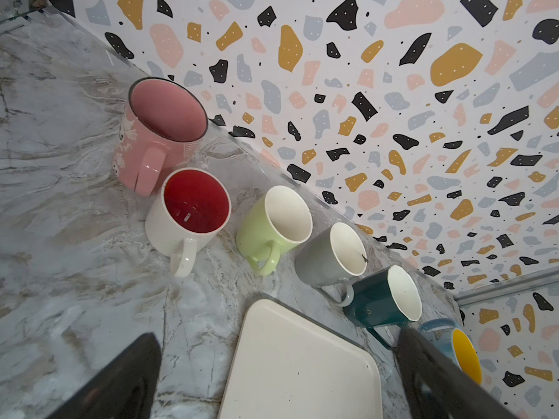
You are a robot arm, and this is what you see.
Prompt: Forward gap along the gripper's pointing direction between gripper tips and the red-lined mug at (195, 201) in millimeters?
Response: 259 millimetres

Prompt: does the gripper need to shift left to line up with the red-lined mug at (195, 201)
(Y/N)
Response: Y

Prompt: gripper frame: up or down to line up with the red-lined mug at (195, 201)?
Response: down

